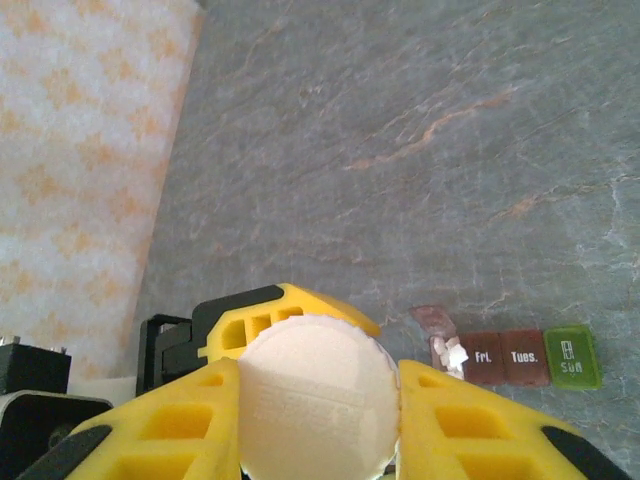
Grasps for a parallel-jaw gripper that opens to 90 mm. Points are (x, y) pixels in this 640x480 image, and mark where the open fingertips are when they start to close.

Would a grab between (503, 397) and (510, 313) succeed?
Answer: Yes

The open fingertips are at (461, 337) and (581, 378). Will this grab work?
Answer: No

